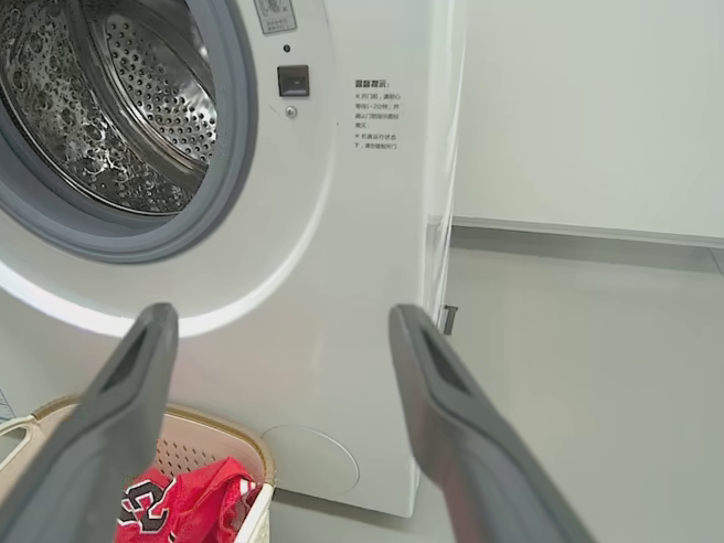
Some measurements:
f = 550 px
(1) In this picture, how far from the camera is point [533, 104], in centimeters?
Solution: 93.5 cm
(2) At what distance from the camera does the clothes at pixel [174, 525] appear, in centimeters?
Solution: 46.9 cm
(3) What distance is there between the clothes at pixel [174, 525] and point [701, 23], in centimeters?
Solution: 93.5 cm
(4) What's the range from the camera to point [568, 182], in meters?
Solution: 0.979 m
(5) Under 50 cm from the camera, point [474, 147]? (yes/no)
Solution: no
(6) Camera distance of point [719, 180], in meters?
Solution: 0.931 m
